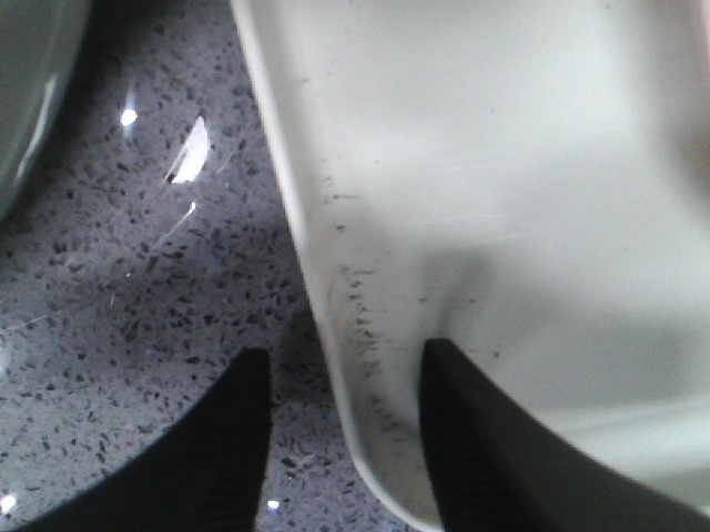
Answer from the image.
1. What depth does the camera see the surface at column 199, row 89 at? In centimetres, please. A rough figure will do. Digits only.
12
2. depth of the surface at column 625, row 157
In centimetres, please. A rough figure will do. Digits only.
12
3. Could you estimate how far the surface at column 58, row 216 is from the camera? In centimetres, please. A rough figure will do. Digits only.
13
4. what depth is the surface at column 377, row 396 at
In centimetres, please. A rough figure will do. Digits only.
13
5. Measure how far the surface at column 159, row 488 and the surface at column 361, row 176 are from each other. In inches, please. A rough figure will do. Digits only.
3
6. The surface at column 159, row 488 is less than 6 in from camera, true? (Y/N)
Y
